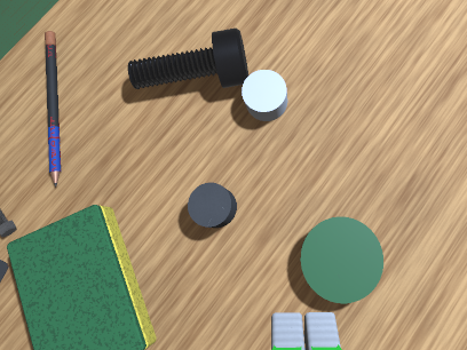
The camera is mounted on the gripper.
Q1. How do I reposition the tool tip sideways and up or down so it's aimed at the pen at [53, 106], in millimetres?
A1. left by 162mm / up by 26mm

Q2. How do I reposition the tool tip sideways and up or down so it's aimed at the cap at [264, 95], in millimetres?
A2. left by 15mm / up by 39mm

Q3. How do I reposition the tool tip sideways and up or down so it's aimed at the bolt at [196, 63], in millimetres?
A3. left by 60mm / up by 57mm

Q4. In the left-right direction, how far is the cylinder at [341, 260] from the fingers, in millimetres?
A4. right by 30mm

